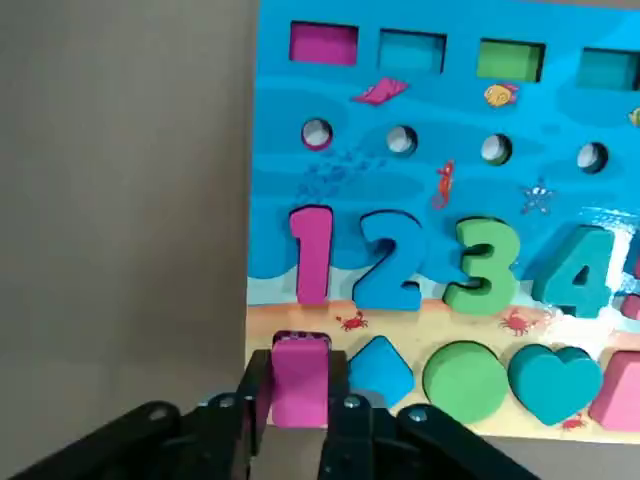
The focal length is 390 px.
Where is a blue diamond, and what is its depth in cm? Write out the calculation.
Location: (380, 368)
Endpoints: (359, 352), (400, 399)
Span in pixels = √((400 - 359)² + (399 - 352)²) = 62 px
Real span ≈ 2.7 cm
Distance = focal length × real span / span in pixels = 390 × 2.7 / 62 = 17.0 cm
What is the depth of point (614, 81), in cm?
14.6
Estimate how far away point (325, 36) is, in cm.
14.1
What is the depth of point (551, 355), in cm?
15.8
